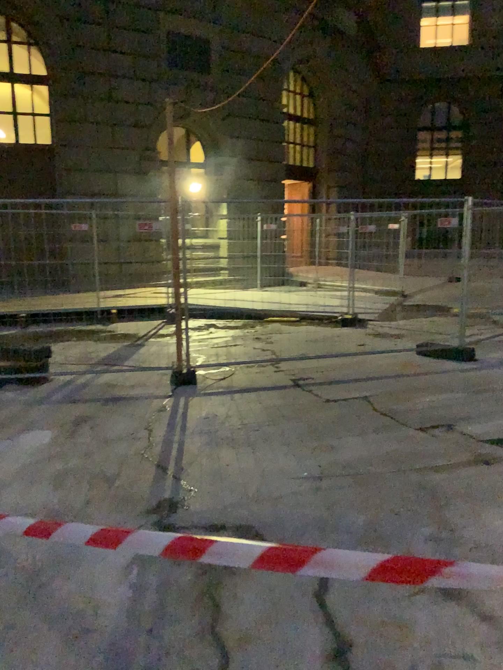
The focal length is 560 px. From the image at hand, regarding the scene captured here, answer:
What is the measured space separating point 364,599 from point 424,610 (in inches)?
9.6

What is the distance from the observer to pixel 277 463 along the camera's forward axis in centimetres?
386

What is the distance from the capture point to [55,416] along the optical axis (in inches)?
193

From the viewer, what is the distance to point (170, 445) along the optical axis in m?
4.22

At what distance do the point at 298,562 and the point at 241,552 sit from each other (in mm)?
138

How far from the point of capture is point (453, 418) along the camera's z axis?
15.6ft

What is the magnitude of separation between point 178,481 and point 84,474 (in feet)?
2.19

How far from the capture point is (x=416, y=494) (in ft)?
10.9

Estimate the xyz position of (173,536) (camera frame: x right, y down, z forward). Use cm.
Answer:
(-15, 40, 107)

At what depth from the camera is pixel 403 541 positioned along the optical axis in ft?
9.34

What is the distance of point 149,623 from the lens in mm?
2232

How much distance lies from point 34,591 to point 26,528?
57.3 inches

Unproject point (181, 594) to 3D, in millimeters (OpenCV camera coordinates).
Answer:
(-300, 1151, 2404)

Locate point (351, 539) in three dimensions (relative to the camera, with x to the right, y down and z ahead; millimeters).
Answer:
(522, 1098, 2889)

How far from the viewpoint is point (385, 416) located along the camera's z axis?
4.95m

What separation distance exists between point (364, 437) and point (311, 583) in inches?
79.2

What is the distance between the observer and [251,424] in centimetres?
472
